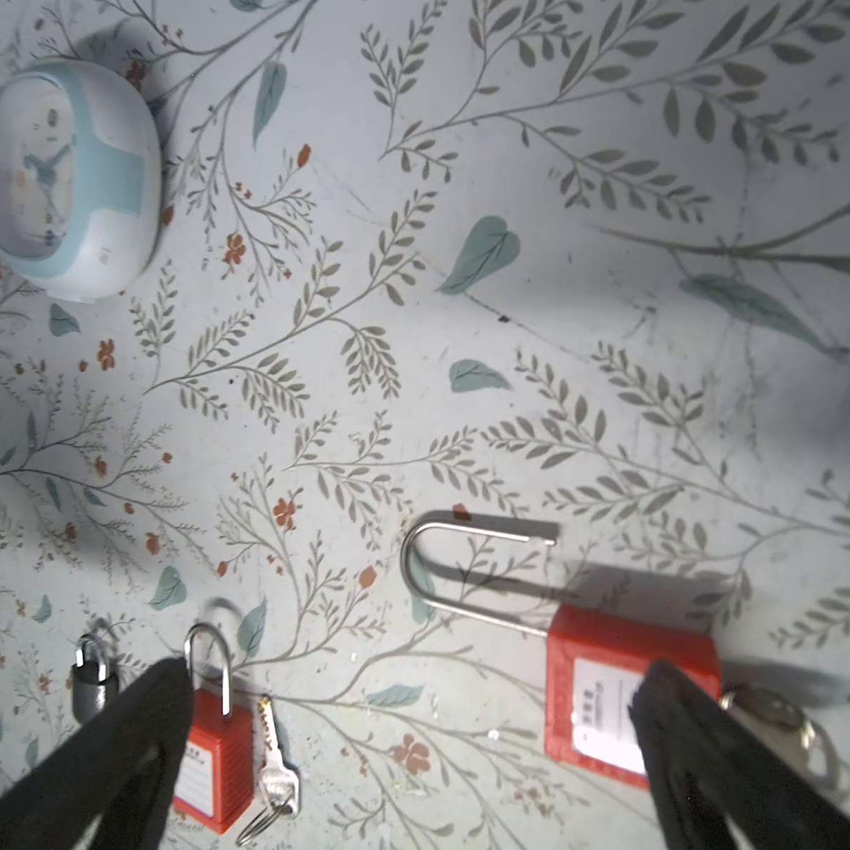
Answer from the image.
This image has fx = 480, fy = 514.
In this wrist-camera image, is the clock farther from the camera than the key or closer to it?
farther
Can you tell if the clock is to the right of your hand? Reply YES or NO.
NO.
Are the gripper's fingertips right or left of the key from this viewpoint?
left
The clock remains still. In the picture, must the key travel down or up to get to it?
up
